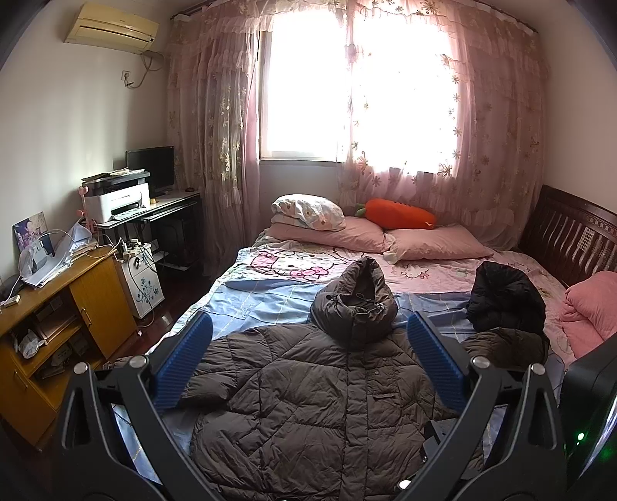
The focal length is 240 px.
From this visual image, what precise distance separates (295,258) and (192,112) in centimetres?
139.1

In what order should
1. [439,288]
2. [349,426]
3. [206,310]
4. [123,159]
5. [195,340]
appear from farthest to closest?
[123,159] > [439,288] > [206,310] > [349,426] > [195,340]

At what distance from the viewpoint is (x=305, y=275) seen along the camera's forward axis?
0.986 m

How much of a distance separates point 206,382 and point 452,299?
0.909 m

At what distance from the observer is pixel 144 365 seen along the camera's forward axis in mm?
63

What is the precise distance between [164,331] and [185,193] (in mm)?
1009

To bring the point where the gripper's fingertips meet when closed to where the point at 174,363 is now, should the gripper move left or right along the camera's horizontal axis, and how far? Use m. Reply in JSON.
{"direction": "left", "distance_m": 0.053}

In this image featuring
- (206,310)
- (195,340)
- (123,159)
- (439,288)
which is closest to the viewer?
(195,340)

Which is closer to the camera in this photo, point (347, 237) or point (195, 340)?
point (195, 340)

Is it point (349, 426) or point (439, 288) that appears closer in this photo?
point (349, 426)

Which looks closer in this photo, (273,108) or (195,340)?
(195,340)

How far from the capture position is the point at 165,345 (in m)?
0.079

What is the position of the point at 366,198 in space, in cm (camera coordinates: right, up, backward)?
(37.8, 30.1, -150.3)

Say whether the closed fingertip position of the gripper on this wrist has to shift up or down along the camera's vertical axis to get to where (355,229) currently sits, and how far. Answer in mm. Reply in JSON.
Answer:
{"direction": "up", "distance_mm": 116}

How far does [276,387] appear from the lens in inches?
17.90

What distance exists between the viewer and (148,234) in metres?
1.584

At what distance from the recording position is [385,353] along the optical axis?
0.558 meters

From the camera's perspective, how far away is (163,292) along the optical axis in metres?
1.521

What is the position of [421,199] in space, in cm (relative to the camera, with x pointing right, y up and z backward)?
(75.9, 30.1, -144.6)

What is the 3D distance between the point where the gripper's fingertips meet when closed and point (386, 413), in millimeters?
461

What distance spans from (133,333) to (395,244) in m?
1.613

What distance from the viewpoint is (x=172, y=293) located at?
60.56 inches

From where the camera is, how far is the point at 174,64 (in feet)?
4.187

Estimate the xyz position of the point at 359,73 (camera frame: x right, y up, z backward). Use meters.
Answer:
(0.323, 1.085, -1.197)

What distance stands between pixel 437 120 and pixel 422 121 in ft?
0.370

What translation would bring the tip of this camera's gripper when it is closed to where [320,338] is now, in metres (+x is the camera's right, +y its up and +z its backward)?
(0.033, -0.219, -0.474)

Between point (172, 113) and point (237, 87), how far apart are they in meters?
0.646
